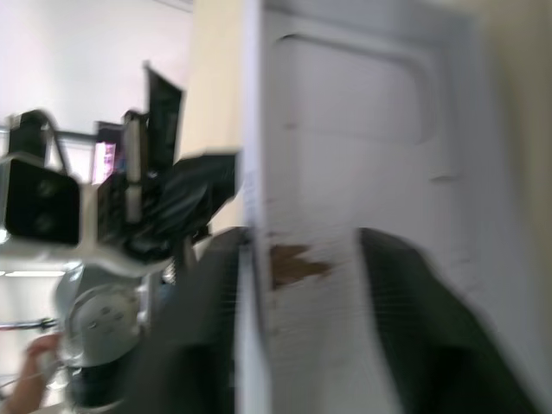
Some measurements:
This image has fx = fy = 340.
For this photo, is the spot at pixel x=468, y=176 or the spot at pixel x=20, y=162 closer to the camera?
The spot at pixel x=468, y=176.
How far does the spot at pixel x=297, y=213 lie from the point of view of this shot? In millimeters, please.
101 mm.
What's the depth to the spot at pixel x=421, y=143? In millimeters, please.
119 mm.
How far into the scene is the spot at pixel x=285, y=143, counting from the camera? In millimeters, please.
107 mm.
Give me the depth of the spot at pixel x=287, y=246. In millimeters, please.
98 mm.
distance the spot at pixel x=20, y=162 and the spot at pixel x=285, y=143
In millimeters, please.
137 mm.
